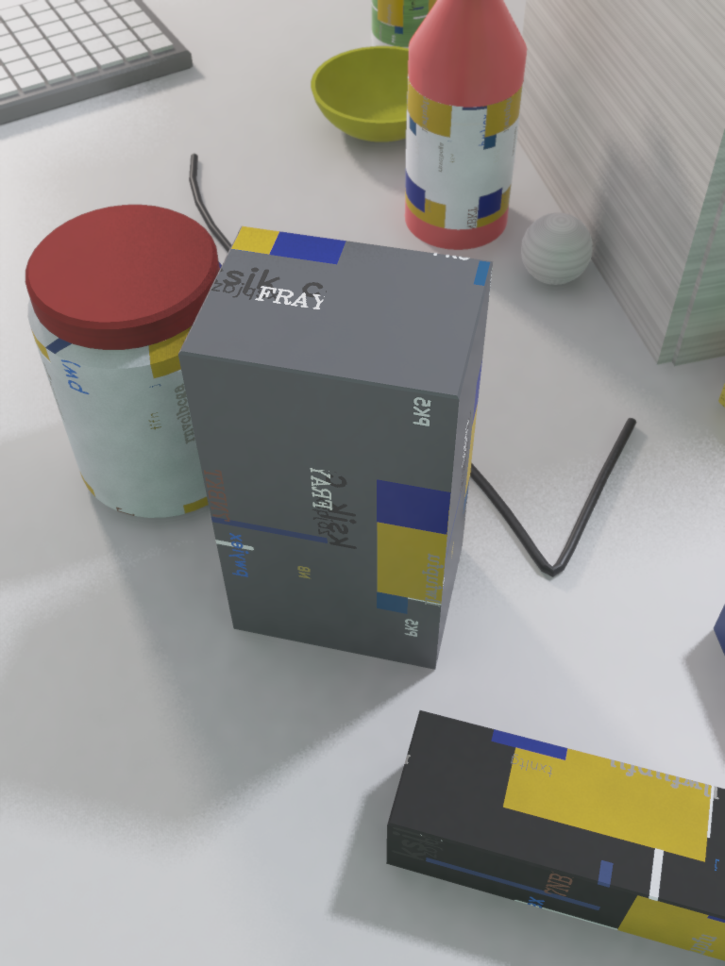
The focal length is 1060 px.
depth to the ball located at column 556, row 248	579 mm.
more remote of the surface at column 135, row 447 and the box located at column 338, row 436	The surface at column 135, row 447.
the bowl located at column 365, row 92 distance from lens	726 mm.
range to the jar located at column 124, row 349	419 mm.
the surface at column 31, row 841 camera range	408 mm.
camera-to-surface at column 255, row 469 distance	373 mm.
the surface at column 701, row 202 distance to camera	487 mm.
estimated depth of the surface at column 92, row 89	732 mm.
